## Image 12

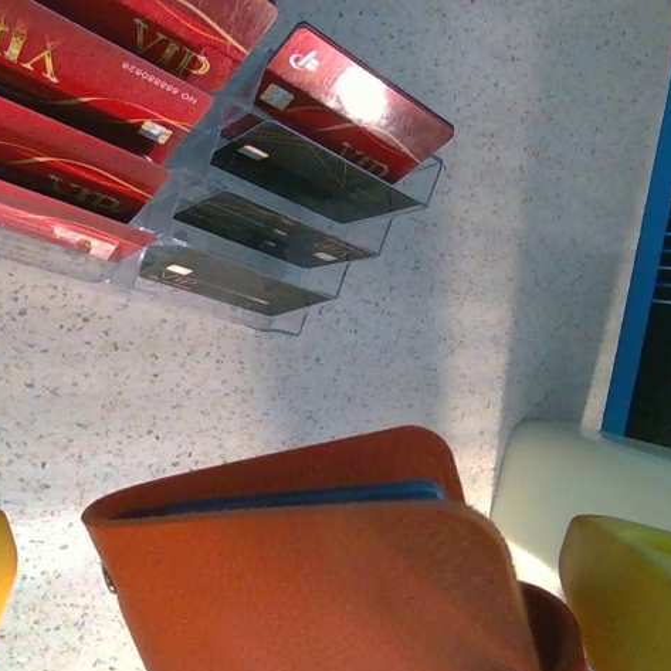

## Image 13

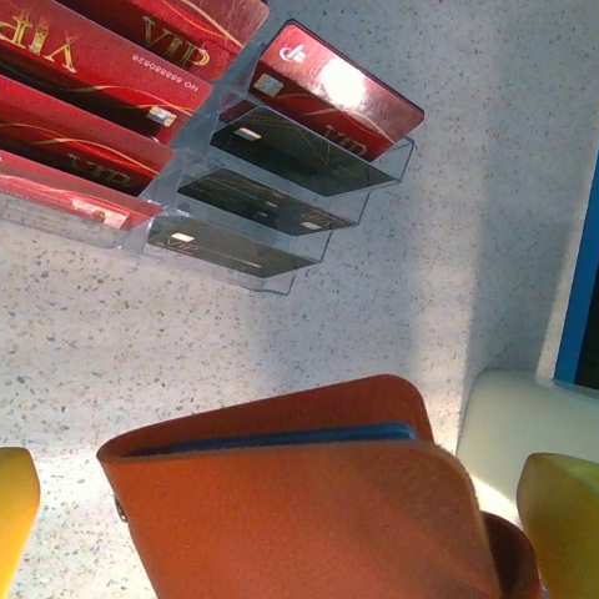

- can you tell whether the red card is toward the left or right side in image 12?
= left
